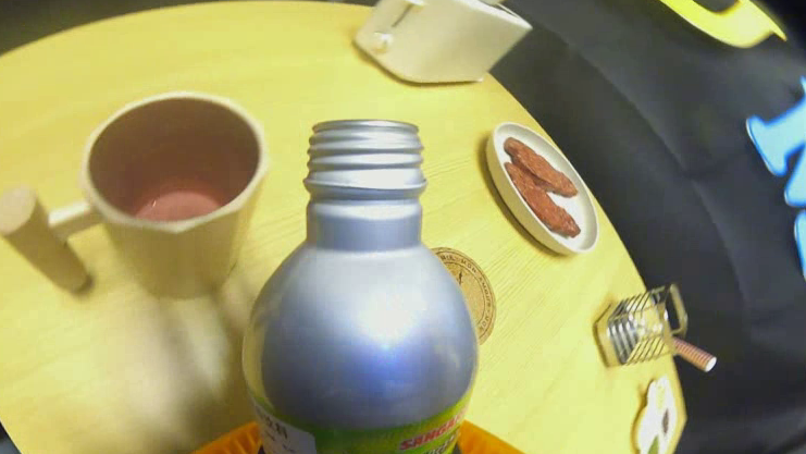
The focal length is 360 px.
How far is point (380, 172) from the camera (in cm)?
7.6
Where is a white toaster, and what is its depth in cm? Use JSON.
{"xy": [442, 27], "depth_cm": 28.9}
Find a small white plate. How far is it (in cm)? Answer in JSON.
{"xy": [575, 240], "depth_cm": 35.1}
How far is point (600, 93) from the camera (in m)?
0.42
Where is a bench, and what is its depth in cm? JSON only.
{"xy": [112, 387], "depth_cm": 16.4}
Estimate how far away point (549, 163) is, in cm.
39.7
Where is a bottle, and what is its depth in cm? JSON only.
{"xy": [360, 332], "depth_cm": 7.4}
